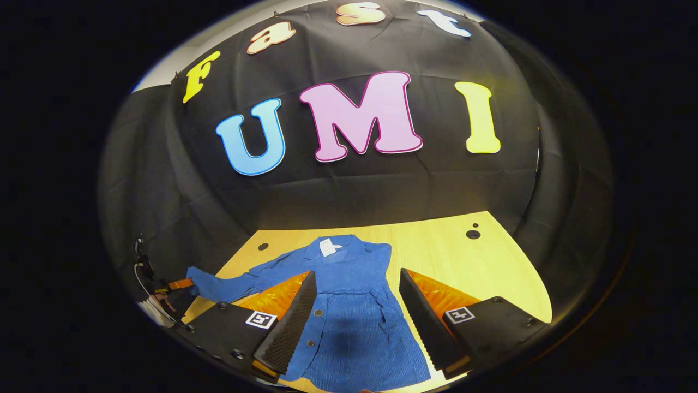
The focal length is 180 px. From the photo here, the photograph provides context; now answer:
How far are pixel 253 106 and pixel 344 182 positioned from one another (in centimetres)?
49.3

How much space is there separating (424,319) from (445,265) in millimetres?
443

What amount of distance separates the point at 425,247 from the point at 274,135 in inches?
27.12

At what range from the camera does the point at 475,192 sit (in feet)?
1.85

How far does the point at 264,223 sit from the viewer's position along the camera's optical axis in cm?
82.3

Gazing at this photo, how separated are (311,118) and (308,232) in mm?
547

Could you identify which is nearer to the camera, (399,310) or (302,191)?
(399,310)

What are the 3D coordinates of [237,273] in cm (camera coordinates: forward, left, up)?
(53.8, 46.3, -33.4)

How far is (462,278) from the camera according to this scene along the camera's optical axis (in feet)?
1.18

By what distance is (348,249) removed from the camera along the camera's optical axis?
0.59 m

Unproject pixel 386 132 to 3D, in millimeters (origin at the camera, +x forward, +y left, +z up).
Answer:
(494, -108, 238)

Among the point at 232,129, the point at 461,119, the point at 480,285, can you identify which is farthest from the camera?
the point at 232,129

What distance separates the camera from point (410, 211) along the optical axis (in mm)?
664

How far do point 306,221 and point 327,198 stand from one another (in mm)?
186

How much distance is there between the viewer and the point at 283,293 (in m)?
0.10

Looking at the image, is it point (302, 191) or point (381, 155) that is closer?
point (381, 155)

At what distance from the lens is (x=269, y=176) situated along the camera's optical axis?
0.65 meters

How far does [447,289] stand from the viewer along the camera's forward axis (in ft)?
0.31

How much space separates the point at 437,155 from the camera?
51.1 cm

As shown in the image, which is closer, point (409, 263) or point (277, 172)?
point (409, 263)

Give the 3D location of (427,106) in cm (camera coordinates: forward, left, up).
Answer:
(42.4, -23.0, 32.6)

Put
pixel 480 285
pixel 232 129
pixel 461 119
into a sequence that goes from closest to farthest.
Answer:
1. pixel 480 285
2. pixel 461 119
3. pixel 232 129

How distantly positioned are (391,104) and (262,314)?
22.45 inches
